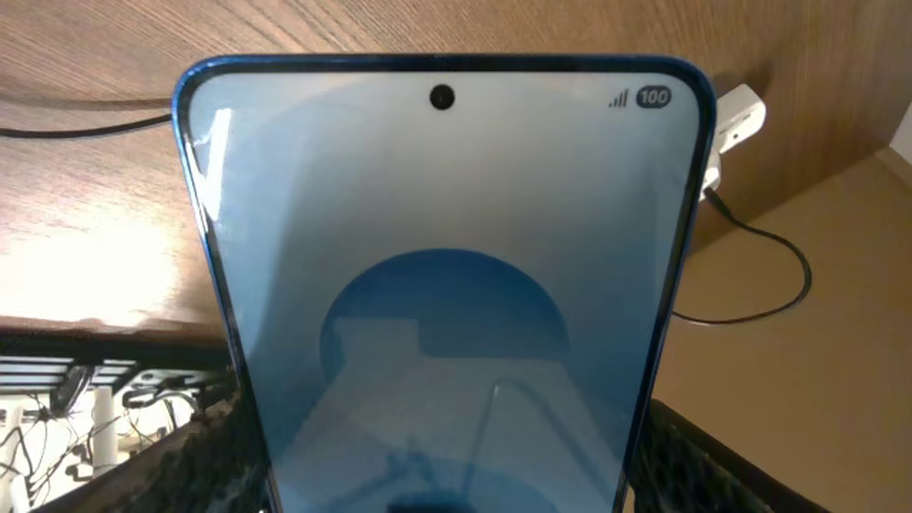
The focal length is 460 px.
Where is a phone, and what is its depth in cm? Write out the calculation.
Position in the image: (445, 197)
Edges: (215, 284), (674, 284)
Size in pixels = 674 - 215 = 459 px
Actual size ≈ 7.2 cm
Depth = focal length * actual size / size in pixels = 460 * 7.2 / 459 = 7.2 cm
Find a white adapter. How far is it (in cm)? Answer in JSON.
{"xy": [738, 106], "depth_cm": 41.0}
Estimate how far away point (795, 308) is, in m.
0.67
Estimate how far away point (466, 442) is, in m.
0.09
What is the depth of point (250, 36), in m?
0.23
